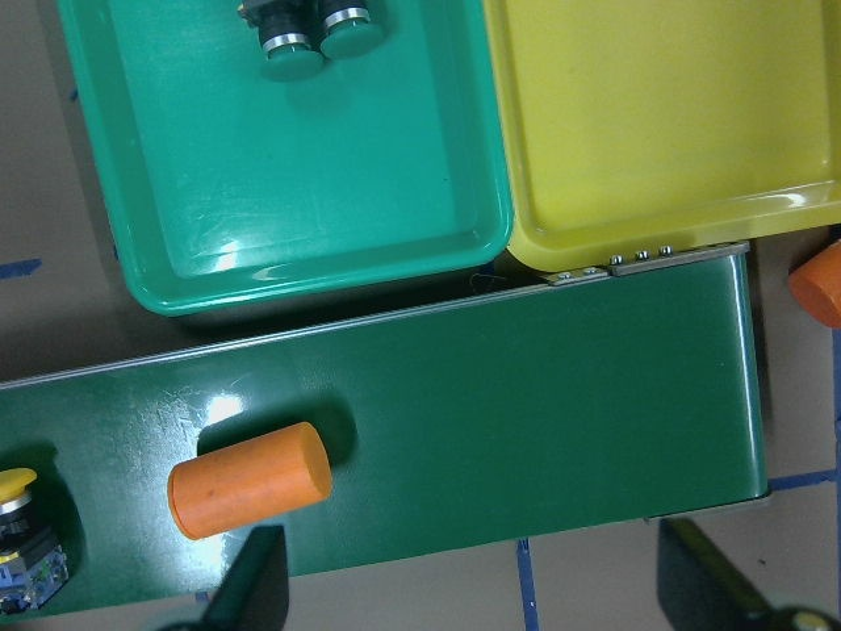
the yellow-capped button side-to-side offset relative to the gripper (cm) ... left by 24.7
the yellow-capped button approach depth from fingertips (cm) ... 18.5
